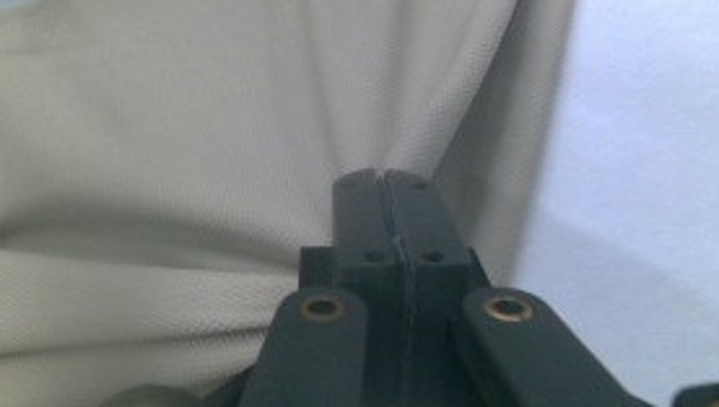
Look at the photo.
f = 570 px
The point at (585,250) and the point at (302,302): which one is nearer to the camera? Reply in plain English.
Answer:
It looks like the point at (302,302) is nearer.
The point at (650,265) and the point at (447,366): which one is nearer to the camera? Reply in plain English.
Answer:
It looks like the point at (447,366) is nearer.
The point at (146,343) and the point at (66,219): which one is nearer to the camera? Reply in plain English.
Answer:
It looks like the point at (146,343) is nearer.
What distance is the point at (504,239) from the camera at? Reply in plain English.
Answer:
About 14.4 cm from the camera.
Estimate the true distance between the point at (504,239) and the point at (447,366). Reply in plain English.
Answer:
I get 6.8 cm.
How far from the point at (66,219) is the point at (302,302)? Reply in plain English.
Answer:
Estimated: 12.8 cm.
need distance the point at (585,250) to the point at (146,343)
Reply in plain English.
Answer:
My estimate is 11.4 cm.
